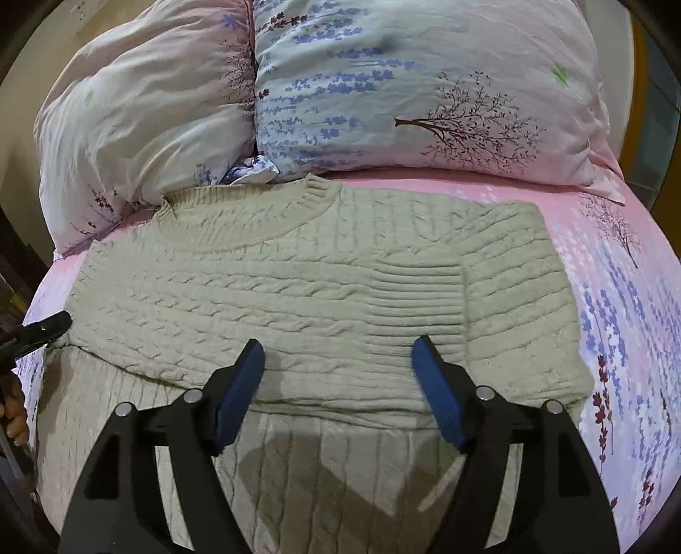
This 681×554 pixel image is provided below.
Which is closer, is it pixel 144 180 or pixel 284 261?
pixel 284 261

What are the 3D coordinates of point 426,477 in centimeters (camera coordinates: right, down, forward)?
(3.7, 8.5, 8.4)

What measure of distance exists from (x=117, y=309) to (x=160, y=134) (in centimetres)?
18.7

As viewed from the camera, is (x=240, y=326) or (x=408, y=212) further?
(x=408, y=212)

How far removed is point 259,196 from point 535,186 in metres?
0.29

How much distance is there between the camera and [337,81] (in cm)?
17.3

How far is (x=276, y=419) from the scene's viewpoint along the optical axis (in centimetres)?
11.2

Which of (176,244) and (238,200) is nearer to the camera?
(176,244)

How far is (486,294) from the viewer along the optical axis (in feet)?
0.43

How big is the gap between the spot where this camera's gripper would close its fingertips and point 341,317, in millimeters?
21

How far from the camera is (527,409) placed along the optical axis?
0.206ft

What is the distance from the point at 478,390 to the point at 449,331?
5.4 cm

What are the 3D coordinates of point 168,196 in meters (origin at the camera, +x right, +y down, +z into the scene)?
(-0.200, -0.096, 0.247)

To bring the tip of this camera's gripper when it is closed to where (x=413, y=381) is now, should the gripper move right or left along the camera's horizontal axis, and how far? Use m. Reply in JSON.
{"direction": "right", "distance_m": 0.034}

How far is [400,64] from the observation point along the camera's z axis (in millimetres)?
151

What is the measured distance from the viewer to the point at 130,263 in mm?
214

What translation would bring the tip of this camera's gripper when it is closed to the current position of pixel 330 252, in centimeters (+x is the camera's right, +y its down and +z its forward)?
(-0.7, -5.5, 4.7)

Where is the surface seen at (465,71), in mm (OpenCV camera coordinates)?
(100, -164, 140)

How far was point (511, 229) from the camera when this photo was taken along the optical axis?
134 millimetres

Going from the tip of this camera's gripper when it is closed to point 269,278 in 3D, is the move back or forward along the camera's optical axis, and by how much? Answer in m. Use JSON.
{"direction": "forward", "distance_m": 0.041}

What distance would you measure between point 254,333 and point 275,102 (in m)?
0.21

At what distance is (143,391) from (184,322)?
2.34 inches

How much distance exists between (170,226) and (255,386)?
0.23 m

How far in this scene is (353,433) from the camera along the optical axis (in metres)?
0.10

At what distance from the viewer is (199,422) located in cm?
6.3

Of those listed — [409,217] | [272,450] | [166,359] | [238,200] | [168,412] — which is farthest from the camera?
[238,200]

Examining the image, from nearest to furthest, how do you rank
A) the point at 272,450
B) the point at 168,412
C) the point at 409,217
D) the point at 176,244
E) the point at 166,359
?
the point at 168,412 → the point at 272,450 → the point at 166,359 → the point at 409,217 → the point at 176,244
